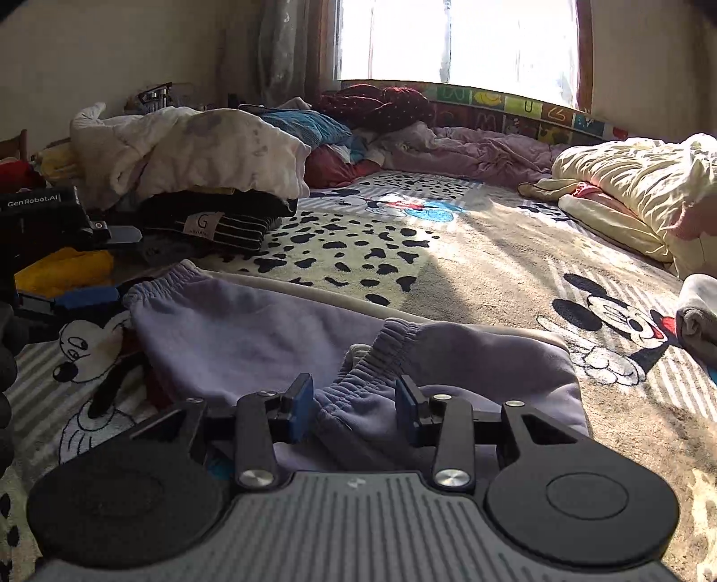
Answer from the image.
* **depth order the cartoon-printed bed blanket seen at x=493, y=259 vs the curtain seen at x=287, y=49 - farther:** The curtain.
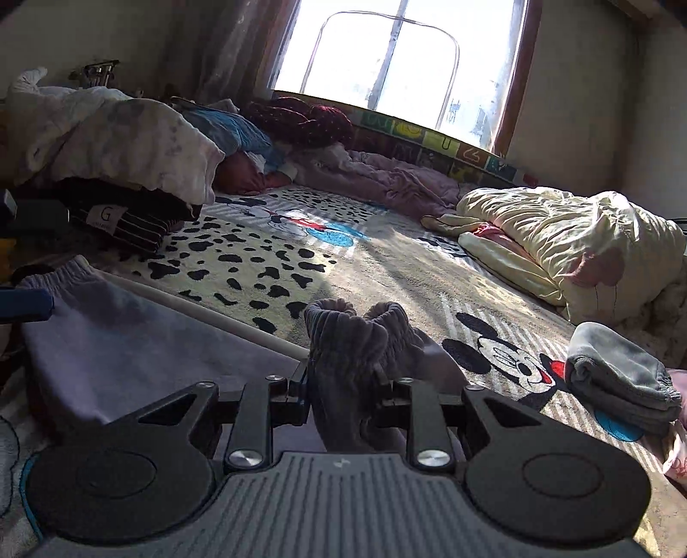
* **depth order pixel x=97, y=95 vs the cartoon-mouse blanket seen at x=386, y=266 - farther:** The cartoon-mouse blanket seen at x=386, y=266.
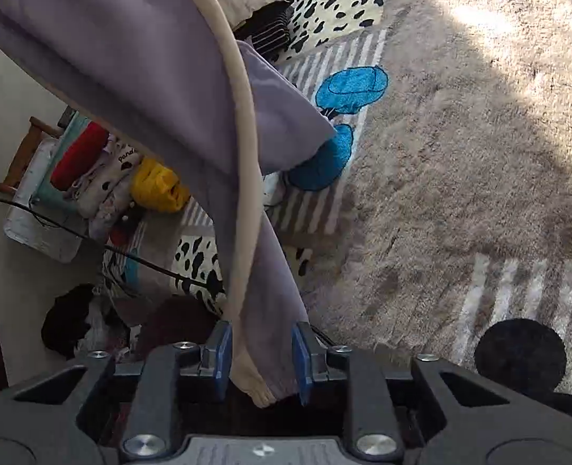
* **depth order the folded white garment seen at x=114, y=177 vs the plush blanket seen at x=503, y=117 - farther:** The folded white garment.
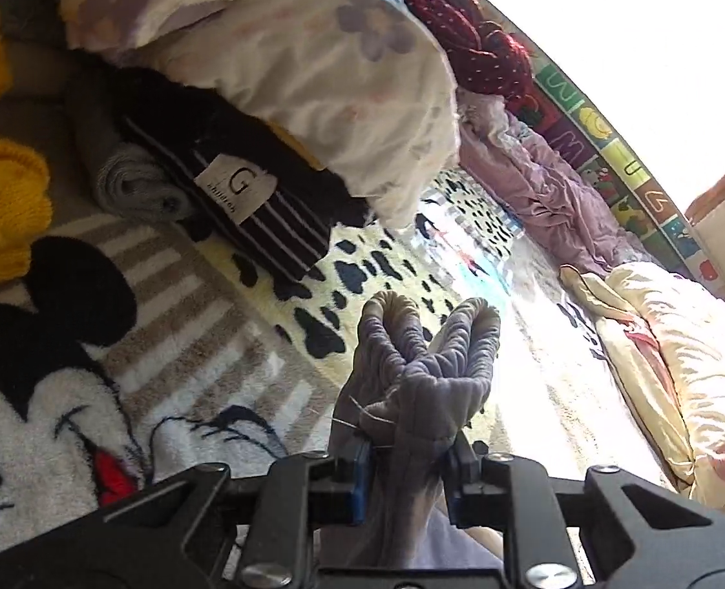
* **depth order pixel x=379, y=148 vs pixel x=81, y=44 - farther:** Pixel x=379, y=148.
